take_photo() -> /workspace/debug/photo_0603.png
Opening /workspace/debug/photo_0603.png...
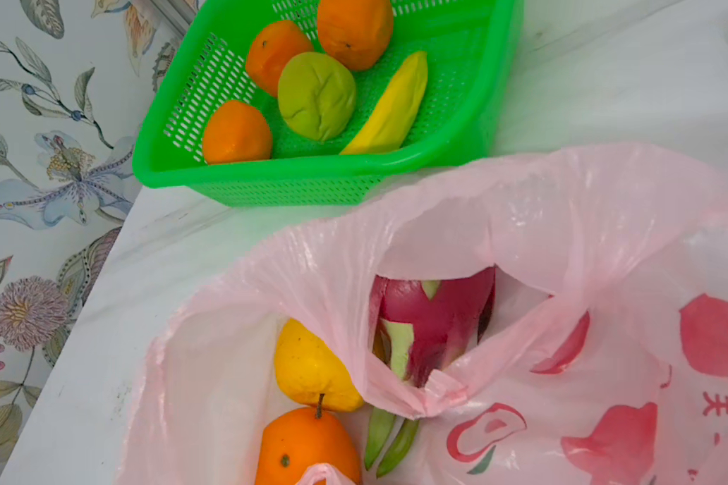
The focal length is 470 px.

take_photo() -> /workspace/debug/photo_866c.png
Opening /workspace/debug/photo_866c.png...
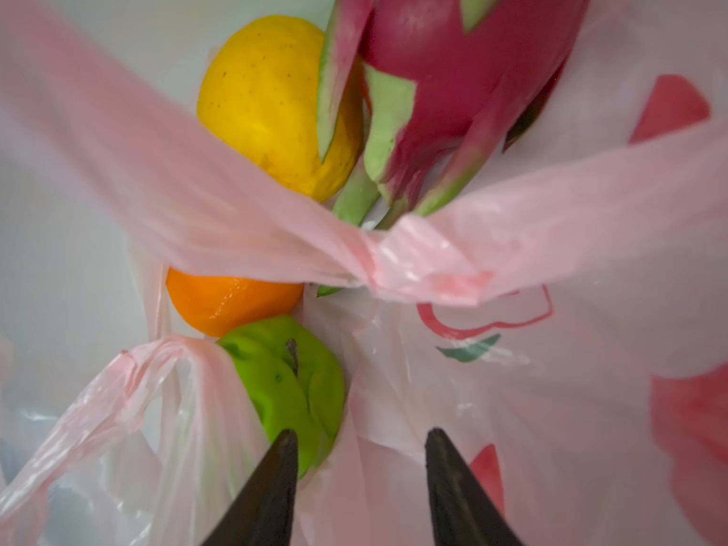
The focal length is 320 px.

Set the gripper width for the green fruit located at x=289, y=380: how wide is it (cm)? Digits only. 4.5
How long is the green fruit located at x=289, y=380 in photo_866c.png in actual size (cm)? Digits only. 6.6
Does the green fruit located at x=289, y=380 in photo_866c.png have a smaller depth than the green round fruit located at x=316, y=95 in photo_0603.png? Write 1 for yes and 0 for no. 1
